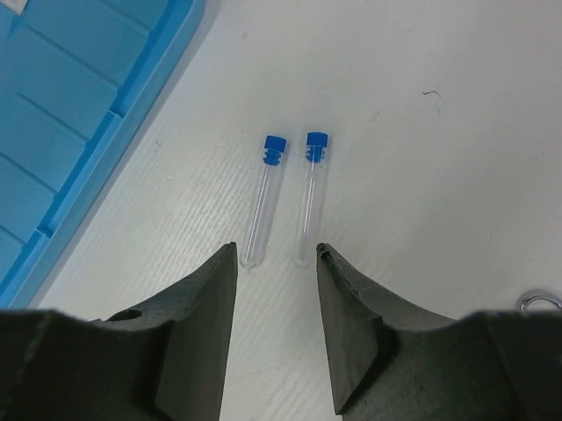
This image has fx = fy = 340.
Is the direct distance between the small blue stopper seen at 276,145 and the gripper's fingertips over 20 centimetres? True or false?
false
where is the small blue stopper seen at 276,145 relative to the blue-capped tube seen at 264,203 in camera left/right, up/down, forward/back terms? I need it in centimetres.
right 0.7, up 3.6, back 1.0
